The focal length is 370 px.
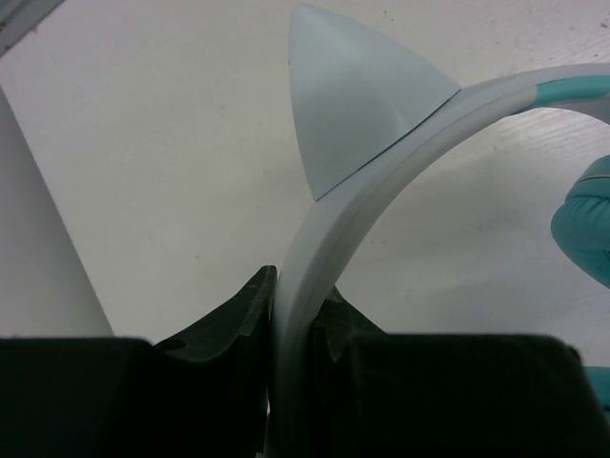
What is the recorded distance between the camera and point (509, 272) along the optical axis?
302mm

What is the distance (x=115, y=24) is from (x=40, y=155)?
194 millimetres

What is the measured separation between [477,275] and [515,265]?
30 mm

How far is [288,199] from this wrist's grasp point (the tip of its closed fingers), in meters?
0.211

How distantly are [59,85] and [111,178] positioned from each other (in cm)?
12.3

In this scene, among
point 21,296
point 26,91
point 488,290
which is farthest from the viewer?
point 21,296

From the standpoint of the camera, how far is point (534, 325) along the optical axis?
0.304m

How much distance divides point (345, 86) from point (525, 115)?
0.789 ft

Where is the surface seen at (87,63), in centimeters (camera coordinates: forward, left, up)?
(40.1, 24.0, 18.6)

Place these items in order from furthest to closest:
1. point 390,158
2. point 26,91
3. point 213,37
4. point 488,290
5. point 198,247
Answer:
point 26,91, point 198,247, point 213,37, point 488,290, point 390,158

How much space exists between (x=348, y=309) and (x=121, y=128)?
0.397 m

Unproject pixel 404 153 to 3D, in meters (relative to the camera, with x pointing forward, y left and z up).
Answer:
(0.085, -0.022, 0.018)

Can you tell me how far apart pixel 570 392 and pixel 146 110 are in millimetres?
429

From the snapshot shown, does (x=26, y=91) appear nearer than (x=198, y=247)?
No

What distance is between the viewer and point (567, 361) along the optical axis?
33 millimetres

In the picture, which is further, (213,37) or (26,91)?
(26,91)

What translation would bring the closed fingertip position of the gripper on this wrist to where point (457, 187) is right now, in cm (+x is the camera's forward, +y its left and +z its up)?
(15.2, -12.8, 5.4)

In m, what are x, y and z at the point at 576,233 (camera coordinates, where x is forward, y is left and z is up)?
(0.129, -0.094, 0.000)

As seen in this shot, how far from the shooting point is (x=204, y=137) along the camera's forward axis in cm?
37.1

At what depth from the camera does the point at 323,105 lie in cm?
10.0

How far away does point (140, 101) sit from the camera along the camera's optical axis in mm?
388

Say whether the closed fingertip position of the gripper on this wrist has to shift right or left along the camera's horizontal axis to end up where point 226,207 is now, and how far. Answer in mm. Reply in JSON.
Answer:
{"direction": "left", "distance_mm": 77}

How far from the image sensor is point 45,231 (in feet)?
1.805

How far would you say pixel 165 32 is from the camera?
361mm

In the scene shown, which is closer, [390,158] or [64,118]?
[390,158]

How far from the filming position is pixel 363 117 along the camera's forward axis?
0.304 feet

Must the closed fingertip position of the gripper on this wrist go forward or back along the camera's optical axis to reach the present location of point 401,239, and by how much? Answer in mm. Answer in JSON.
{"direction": "forward", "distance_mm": 177}
